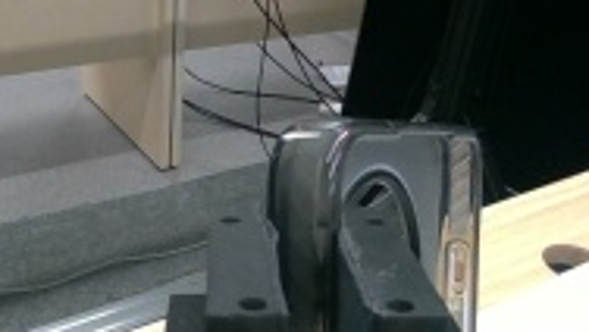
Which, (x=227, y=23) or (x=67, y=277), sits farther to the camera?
(x=227, y=23)

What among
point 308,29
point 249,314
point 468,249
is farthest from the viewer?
point 308,29

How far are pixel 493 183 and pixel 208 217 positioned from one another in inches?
25.79

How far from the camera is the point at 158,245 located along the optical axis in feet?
4.98

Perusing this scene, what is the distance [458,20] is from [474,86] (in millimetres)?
142

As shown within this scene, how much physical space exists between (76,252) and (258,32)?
0.70 meters

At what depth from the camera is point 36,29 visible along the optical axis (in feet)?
4.69

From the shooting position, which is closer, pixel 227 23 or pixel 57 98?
pixel 227 23

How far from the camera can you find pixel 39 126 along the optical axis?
6.362 ft

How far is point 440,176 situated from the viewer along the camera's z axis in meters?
0.13

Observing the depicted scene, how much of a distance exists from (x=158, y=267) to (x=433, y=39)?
2.539 ft

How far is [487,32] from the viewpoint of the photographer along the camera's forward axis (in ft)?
4.69

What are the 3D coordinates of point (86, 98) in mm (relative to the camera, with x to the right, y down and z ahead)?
(-659, -212, 2119)

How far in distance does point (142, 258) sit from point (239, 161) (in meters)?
0.49

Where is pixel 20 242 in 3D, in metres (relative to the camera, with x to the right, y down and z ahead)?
(-0.613, 0.171, 1.466)

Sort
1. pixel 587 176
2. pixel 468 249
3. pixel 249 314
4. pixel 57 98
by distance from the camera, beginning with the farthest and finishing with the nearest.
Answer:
pixel 57 98 > pixel 587 176 > pixel 468 249 > pixel 249 314

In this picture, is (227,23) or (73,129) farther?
(73,129)

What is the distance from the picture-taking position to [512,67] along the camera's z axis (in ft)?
4.76

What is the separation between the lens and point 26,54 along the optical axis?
57.03 inches

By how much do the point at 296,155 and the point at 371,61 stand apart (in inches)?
57.23

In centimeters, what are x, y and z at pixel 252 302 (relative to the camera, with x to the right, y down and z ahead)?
(-0.5, 1.7, 8.3)

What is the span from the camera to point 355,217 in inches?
4.25

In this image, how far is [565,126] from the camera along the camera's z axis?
54.51 inches
